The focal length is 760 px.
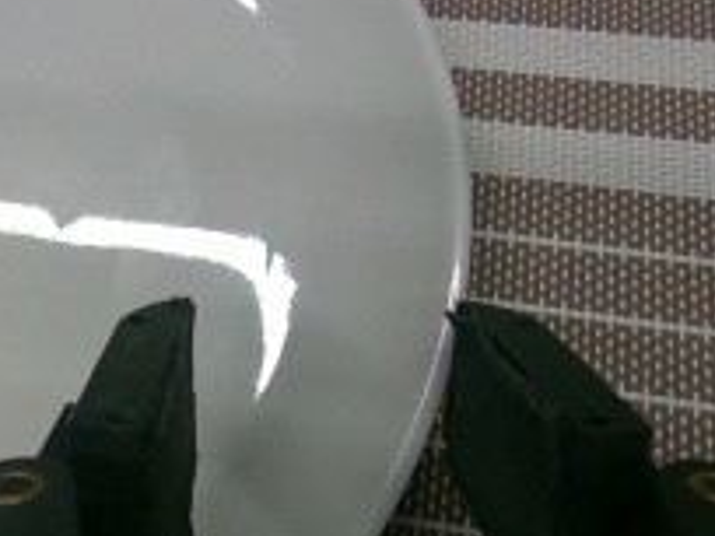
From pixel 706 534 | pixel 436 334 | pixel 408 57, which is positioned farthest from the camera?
pixel 408 57

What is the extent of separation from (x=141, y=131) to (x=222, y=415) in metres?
0.056

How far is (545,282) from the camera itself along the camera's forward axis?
13.5cm

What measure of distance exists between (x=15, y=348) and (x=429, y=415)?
0.075 m

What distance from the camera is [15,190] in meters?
0.137

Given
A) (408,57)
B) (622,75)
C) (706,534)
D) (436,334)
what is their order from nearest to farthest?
(706,534) < (436,334) < (408,57) < (622,75)

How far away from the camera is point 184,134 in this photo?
5.44 inches

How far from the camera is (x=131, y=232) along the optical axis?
133mm

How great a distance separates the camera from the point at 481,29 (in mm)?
155

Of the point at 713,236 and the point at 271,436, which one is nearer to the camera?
the point at 271,436

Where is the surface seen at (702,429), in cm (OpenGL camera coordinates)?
(5.4, -2.6, -12.7)

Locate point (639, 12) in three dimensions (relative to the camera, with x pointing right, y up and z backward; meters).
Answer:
(0.053, 0.049, -0.157)

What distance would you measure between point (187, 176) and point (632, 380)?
0.272 ft

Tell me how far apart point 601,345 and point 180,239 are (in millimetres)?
73

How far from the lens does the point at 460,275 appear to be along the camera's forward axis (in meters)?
0.101

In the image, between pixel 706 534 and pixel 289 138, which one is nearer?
pixel 706 534

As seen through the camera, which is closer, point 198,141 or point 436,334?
point 436,334

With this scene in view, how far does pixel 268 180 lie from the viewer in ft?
0.436

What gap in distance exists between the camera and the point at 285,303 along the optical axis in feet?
0.409

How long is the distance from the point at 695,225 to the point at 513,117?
0.037 m

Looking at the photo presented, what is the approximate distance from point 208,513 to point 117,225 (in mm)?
54

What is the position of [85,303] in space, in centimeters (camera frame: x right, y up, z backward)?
(-4.8, -0.6, -12.9)

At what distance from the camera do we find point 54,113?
0.463 ft
